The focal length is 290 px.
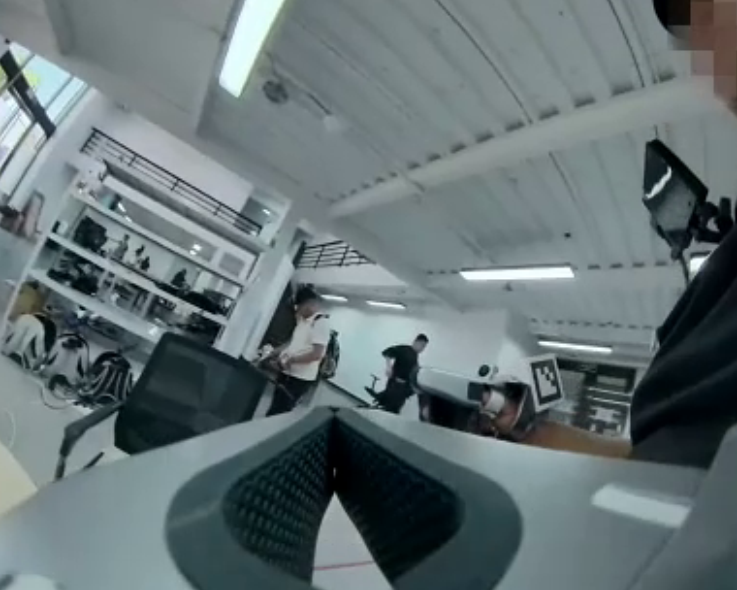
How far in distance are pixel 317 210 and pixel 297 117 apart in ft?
4.707

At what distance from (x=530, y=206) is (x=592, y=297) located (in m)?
2.001

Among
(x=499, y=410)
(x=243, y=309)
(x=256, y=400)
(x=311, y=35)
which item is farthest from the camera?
(x=243, y=309)

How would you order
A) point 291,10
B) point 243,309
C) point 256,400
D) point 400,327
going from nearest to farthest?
1. point 256,400
2. point 291,10
3. point 243,309
4. point 400,327

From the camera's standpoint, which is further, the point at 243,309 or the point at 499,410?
the point at 243,309

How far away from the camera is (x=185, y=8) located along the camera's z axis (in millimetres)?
1261

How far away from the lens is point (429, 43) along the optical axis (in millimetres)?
1359

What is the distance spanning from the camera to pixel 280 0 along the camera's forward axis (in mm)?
963

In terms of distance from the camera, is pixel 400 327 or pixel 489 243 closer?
pixel 489 243

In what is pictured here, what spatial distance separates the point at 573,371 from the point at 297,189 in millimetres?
5255

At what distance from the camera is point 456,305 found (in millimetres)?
4952

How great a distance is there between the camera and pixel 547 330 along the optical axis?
473.7 cm

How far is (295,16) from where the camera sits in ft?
4.395

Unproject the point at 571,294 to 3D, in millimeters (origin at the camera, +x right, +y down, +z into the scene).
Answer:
(2734, 32, 3641)

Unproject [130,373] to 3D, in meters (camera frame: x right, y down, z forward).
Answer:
(-1.941, 0.707, 1.960)

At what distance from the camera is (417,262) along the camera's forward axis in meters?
4.639

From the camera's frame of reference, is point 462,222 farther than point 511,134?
Yes

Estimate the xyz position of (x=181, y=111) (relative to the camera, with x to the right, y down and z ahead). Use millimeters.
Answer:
(-2046, -2028, 2481)

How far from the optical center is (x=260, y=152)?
3.042 m

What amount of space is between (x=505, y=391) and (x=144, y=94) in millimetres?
3939

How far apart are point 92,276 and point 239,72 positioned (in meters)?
2.322

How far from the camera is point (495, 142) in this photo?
186.3 cm

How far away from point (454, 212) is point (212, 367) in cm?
276.2
